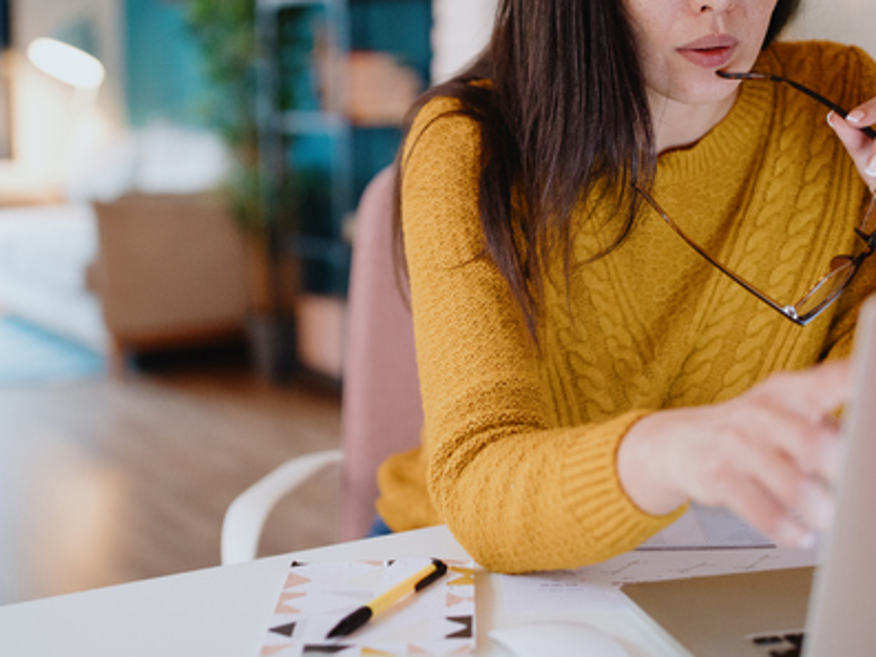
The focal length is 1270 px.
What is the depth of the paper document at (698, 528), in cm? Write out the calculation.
Opposite edges: (638, 547), (774, 546)
True size across the view ≈ 10.6 cm
Size in the image = √((774 - 638)² + (547 - 546)²) = 136 px
Distance from the camera = focal length · true size / size in the image = 1270 · 10.6 / 136 = 99.0 cm
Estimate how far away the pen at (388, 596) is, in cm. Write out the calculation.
Opposite edges: (327, 639), (445, 563)
True size across the view ≈ 9.2 cm
Size in the image = √((445 - 327)² + (639 - 563)²) = 140 px
Distance from the camera = focal length · true size / size in the image = 1270 · 9.2 / 140 = 83.5 cm
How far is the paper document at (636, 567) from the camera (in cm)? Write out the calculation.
Opposite edges: (499, 608), (812, 551)
True size across the view ≈ 22.6 cm
Size in the image = √((812 - 499)² + (608 - 551)²) = 318 px
Distance from the camera = focal length · true size / size in the image = 1270 · 22.6 / 318 = 90.3 cm
